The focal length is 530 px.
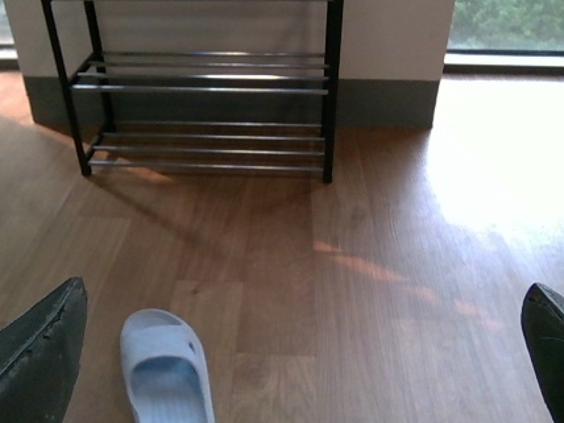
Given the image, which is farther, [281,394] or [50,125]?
[50,125]

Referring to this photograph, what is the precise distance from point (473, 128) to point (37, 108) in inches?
41.68

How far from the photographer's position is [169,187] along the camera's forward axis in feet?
3.343

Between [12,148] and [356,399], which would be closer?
[356,399]

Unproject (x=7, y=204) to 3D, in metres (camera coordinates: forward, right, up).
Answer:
(0.975, -0.522, 0.012)

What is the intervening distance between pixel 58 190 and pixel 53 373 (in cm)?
101.0

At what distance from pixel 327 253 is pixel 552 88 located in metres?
0.891

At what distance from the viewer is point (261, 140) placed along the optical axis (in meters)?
1.167

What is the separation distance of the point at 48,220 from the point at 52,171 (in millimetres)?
165

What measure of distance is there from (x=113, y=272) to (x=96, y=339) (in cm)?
13.0

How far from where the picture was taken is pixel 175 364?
0.681m

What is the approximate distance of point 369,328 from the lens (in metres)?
0.757

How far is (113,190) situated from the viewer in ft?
3.311

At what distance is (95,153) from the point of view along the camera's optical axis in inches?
43.84

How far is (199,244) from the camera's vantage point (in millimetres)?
892

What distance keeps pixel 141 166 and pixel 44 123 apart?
13.99 inches

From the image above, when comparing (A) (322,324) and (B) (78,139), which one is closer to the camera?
(A) (322,324)

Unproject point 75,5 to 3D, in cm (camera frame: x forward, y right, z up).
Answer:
(107.7, -44.1, 43.9)

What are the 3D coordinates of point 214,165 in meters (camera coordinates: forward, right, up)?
(1.069, -0.140, 0.095)

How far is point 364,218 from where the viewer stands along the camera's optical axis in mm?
953

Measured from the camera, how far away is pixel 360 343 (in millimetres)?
737
